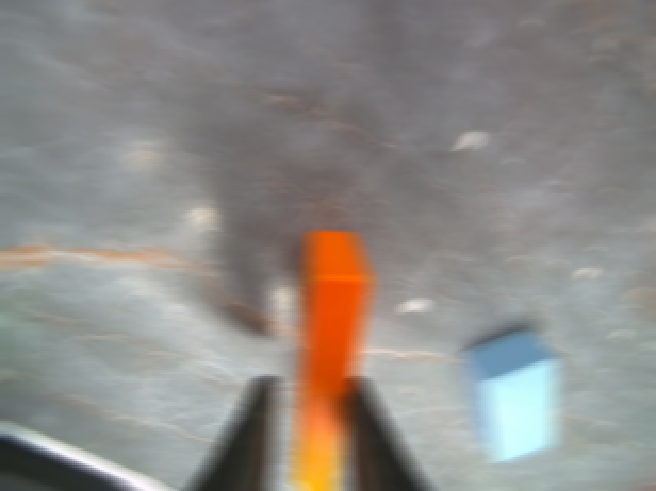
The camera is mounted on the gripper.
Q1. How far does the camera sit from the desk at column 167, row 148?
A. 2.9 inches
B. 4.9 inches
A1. A

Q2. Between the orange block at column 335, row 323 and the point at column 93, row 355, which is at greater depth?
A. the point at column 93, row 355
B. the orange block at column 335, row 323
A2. A

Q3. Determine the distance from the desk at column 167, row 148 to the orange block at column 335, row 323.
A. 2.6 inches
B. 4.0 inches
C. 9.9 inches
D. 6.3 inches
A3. A

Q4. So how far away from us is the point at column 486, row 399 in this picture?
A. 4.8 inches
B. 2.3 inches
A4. A

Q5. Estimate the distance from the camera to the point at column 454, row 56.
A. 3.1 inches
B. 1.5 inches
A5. A

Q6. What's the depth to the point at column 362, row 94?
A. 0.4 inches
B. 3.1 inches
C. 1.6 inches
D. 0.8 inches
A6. B

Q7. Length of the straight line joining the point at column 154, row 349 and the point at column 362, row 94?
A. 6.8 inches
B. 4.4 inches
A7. B

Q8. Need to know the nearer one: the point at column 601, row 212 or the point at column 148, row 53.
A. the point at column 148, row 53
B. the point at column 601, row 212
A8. A

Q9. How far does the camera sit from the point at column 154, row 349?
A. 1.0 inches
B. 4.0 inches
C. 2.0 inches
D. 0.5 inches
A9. B

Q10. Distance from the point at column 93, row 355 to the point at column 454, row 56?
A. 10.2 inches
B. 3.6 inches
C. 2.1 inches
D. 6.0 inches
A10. D

